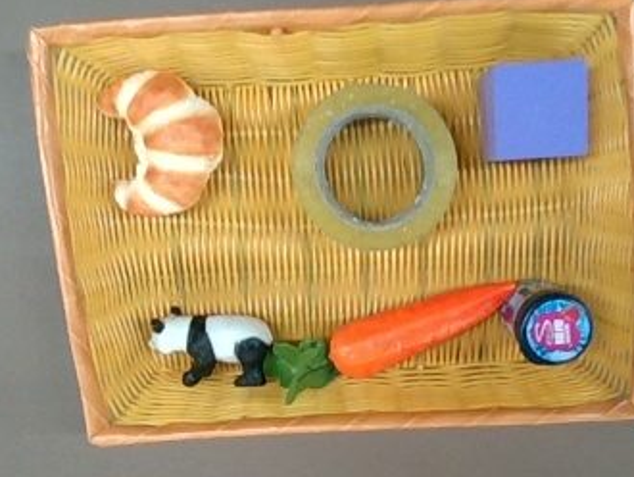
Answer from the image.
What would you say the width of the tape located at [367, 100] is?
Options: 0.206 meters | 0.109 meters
0.109 meters
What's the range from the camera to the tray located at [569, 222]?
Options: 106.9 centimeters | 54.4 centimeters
54.4 centimeters
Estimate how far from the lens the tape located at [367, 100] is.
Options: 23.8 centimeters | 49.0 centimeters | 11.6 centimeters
49.0 centimeters
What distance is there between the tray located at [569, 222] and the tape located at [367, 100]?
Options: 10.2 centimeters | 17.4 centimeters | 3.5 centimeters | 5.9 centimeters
17.4 centimeters
